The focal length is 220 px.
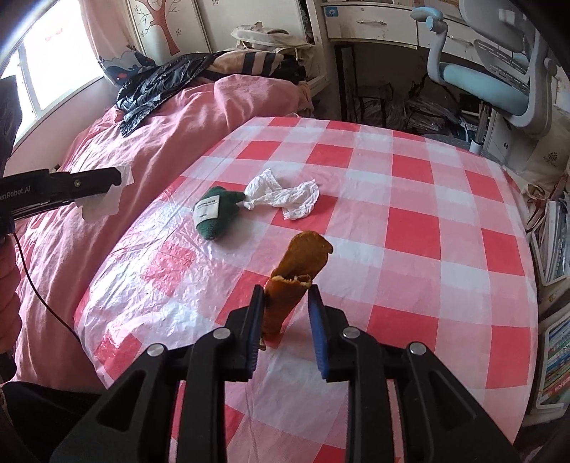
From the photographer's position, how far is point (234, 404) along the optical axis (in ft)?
0.385

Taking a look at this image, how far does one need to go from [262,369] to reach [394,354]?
0.098 metres

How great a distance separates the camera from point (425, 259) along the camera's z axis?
16.0cm

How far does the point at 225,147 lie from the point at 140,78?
1.061 metres

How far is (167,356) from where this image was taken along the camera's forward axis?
63 mm

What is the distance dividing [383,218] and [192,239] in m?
0.198

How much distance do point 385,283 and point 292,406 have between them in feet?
0.373

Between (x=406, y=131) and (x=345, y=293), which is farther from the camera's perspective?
(x=406, y=131)

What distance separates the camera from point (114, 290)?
0.191m

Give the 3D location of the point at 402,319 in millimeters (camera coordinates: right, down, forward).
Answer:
(86, 58, 136)

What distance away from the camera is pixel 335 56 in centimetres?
79.6

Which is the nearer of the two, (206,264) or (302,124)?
(206,264)

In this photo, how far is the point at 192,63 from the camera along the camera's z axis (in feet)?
1.627

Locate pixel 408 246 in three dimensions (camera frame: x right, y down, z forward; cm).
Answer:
(10.9, 0.7, 17.2)

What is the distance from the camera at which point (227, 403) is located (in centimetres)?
11.8

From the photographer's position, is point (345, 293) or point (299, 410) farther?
point (345, 293)

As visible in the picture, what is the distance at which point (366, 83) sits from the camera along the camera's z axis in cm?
113.3

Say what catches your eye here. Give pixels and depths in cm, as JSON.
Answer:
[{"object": "sponge", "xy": [216, 214], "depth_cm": 20.6}, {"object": "peel", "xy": [296, 278], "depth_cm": 11.7}, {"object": "crumpled tissue", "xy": [285, 198], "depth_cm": 22.2}, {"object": "tablecloth", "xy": [410, 228], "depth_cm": 18.3}]
